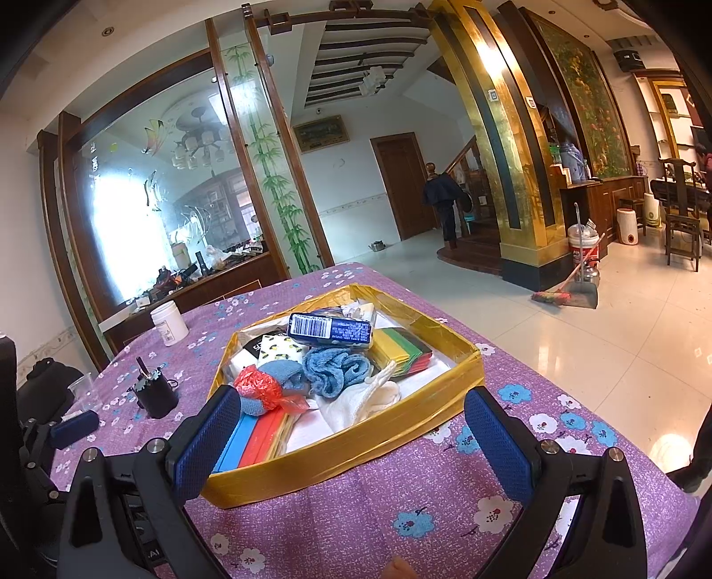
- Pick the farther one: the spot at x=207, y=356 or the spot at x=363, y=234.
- The spot at x=363, y=234.
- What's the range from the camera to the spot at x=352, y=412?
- About 7.0 inches.
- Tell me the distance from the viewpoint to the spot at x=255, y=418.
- About 8.3 inches.
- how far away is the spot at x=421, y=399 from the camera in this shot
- About 6.4 inches.
